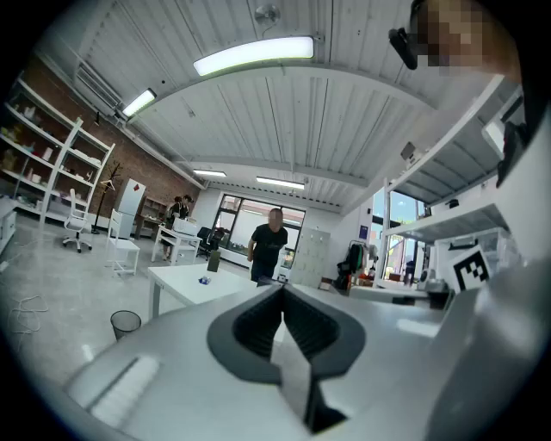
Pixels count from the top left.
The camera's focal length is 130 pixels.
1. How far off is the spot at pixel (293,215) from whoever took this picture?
Around 4.73 m.
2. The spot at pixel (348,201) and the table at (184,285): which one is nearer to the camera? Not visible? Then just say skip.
The table at (184,285).
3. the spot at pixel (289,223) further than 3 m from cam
Yes.
